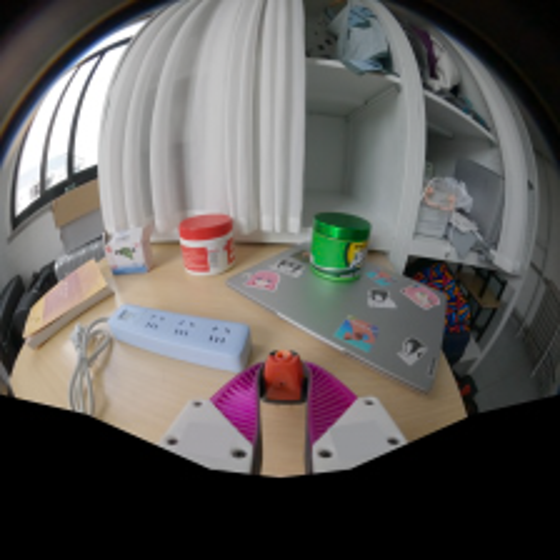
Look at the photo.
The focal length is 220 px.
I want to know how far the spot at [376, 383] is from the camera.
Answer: approx. 0.191 m
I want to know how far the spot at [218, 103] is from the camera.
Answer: approx. 0.299 m
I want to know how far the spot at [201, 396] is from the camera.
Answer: approx. 0.178 m
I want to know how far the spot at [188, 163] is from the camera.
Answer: approx. 0.378 m
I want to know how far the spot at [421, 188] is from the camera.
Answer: approx. 0.380 m
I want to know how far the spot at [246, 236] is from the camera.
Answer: approx. 0.449 m
